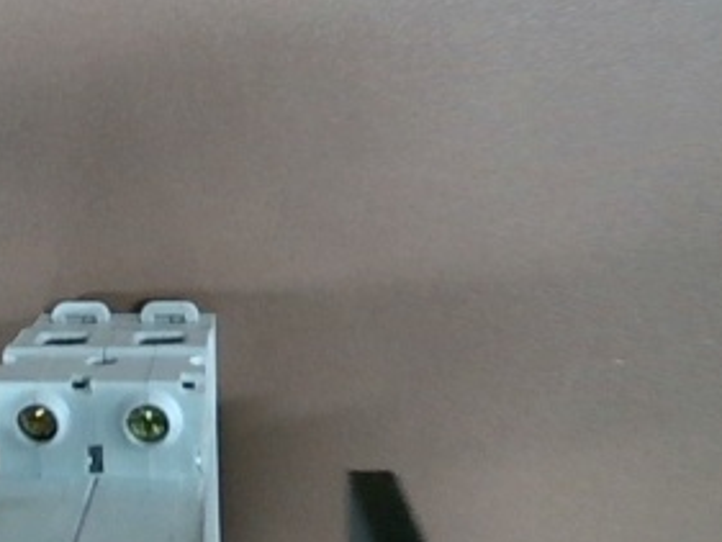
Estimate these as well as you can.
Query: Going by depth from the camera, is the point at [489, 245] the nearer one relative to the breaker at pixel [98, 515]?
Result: no
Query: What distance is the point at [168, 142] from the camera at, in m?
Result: roughly 0.190m
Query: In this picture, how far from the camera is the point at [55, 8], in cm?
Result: roughly 18.0cm
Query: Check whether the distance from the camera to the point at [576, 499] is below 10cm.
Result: no
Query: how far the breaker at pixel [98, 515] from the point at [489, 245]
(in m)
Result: roughly 0.092m
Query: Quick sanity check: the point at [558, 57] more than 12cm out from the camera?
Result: yes
